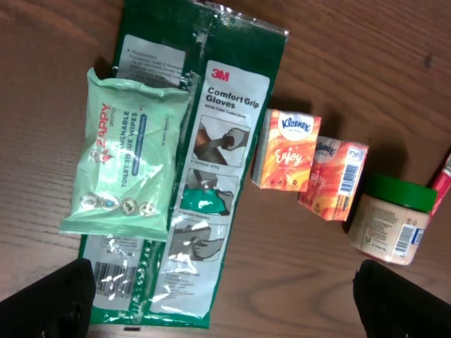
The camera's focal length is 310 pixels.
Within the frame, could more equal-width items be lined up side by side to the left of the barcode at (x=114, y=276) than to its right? no
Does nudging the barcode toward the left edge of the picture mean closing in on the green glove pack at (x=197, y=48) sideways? no
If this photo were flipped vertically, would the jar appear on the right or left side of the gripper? right
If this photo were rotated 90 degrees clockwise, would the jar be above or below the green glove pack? below
